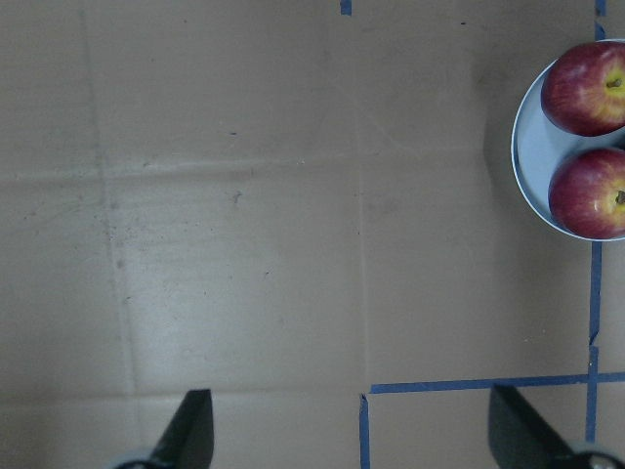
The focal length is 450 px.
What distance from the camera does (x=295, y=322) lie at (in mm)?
466

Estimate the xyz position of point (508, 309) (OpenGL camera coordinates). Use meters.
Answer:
(0.198, -0.075, -0.461)

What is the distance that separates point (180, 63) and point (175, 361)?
0.298 metres

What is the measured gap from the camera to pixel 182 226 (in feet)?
1.490

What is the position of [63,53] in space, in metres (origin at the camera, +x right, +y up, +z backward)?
(-0.240, 0.176, -0.434)

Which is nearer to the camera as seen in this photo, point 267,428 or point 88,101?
point 88,101

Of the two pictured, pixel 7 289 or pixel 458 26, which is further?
pixel 7 289

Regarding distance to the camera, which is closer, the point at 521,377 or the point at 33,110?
the point at 33,110

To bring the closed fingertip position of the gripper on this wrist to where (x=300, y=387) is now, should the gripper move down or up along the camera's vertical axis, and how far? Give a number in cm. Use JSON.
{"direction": "down", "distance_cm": 10.1}

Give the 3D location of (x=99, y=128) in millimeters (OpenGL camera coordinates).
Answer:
(-210, 105, -442)

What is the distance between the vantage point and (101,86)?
0.437 metres

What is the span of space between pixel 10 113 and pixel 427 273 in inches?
17.37

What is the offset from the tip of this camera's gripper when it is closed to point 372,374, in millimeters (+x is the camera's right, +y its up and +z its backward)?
(49, -87, -312)

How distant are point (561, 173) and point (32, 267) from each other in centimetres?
51.9

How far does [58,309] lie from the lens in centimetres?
46.6

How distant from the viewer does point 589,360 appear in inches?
18.35

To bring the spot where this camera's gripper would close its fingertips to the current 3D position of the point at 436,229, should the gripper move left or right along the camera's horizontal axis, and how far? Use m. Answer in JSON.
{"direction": "right", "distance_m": 0.109}

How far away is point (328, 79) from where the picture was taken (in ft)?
1.421

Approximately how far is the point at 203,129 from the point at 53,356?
0.284 m

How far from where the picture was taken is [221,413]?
48.0 cm

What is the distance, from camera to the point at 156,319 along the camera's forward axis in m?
0.466

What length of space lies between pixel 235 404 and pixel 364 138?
305 millimetres

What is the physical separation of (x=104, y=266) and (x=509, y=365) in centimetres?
42.8

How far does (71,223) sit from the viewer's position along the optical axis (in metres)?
0.455

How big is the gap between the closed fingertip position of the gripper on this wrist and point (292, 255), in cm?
30.1
